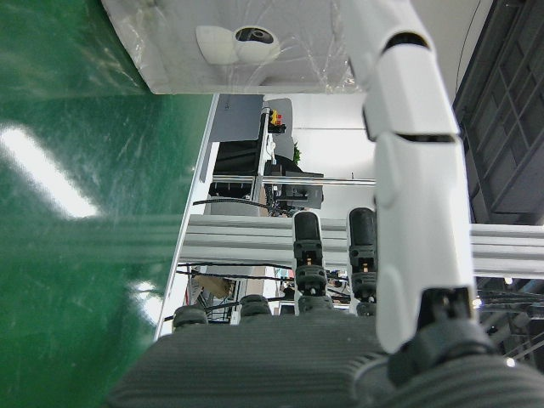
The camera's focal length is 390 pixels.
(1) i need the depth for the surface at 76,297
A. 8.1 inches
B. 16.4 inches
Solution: A.
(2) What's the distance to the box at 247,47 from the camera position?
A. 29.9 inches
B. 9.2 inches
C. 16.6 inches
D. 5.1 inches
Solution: B.
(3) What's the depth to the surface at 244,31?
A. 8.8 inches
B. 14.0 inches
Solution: A.
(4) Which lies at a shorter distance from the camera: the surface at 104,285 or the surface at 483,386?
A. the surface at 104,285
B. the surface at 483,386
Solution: B.
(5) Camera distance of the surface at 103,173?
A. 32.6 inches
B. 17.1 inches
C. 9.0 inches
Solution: C.
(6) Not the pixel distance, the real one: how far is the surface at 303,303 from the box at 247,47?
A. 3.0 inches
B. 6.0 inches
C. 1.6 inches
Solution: B.
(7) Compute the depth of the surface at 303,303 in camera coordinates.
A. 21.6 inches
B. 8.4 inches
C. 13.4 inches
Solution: B.
